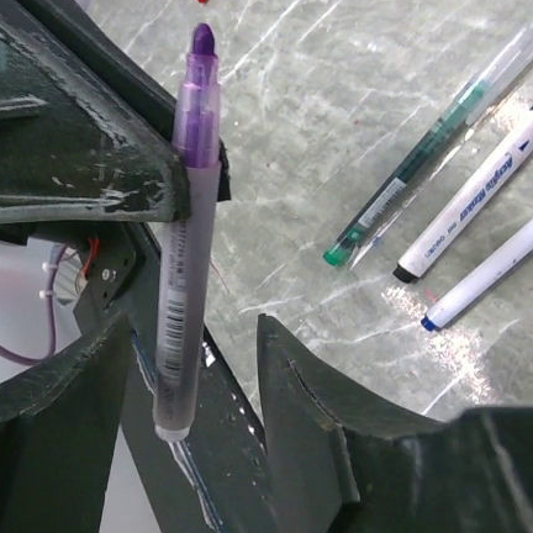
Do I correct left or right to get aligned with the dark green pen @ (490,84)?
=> right
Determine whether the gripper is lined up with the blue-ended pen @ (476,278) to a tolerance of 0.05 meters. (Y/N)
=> N
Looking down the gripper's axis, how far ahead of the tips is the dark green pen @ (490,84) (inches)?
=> approx. 5 inches
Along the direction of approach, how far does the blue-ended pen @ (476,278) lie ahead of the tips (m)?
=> approx. 0.05 meters
